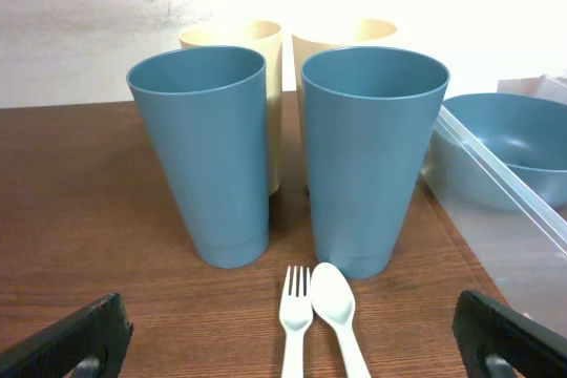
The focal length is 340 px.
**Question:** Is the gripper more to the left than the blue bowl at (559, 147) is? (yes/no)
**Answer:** Yes

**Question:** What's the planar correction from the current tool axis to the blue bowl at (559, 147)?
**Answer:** Right 294 mm, down 51 mm

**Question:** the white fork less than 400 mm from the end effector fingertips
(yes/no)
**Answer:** Yes

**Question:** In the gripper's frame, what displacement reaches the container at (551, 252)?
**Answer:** Right 157 mm, down 52 mm, forward 97 mm

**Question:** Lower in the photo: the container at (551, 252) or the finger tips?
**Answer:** The finger tips

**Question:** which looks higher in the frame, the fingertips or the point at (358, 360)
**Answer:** The fingertips

